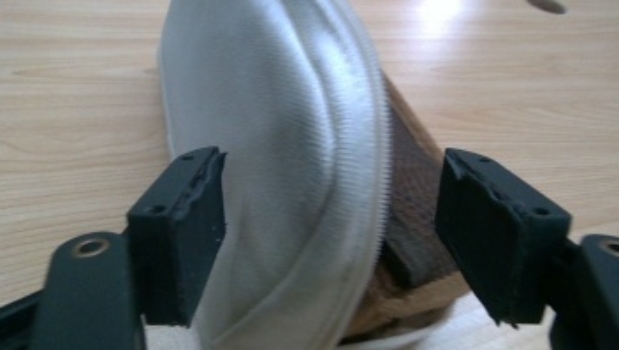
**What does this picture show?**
It shows a close view of a pale, soft pouch-like item with brown parts between two black gripper fingers, over a light wood-grain surface.

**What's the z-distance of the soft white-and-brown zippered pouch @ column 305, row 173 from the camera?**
8.6 centimeters

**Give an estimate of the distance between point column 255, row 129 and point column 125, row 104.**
16.1 centimeters

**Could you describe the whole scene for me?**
A soft pale grey or white item with a zipper-like edge and a brown, dark-lined part sits on a light wood-grain surface. Two black gripper fingers are on either side of it, and part of a dark object shows at the top right edge.

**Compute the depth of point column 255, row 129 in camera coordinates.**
10.7 centimeters

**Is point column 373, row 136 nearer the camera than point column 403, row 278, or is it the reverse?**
Point column 373, row 136

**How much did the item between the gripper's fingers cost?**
The photo can't tell me what it cost.

